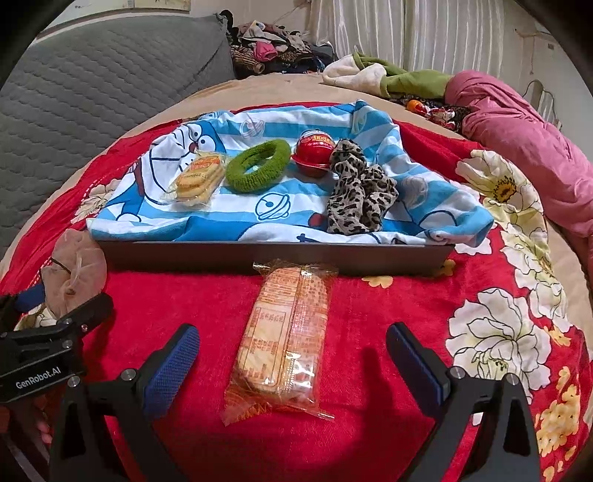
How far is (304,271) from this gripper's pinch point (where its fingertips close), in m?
0.030

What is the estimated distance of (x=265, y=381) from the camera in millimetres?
87

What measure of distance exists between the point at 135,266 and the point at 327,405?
7.06 inches

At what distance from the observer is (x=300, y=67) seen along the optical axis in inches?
49.10

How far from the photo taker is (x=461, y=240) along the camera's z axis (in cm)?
12.2

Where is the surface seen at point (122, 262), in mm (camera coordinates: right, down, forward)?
(-150, 3, 158)

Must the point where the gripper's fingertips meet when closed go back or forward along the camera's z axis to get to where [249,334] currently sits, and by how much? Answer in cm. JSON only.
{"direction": "back", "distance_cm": 2.6}

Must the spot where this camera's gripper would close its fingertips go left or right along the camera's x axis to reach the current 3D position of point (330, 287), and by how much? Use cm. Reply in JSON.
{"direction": "right", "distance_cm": 2.3}

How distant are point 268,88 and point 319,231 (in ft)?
2.808

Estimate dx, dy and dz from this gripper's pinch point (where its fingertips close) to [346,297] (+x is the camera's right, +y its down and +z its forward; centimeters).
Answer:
(3.3, -1.2, 1.6)

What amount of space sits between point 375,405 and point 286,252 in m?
0.106

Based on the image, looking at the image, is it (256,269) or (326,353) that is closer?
(326,353)

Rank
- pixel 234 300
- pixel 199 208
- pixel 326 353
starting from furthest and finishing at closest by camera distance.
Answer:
pixel 199 208, pixel 234 300, pixel 326 353

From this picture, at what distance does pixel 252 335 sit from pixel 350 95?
0.807m

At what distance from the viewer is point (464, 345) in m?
0.114

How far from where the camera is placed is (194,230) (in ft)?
0.480

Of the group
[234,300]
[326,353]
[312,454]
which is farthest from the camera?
[234,300]

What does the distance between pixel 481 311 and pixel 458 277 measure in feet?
0.110

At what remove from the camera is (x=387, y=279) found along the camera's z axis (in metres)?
0.150

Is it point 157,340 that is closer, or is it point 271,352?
point 271,352

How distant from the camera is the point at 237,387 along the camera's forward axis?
0.091 meters

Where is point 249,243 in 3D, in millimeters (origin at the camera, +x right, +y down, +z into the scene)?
(-28, -10, 141)

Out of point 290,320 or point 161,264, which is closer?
point 290,320

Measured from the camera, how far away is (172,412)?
93mm

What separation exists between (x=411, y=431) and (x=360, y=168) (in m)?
0.196

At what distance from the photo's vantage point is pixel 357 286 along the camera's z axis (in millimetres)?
150

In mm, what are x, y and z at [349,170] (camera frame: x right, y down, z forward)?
(46, -74, 176)
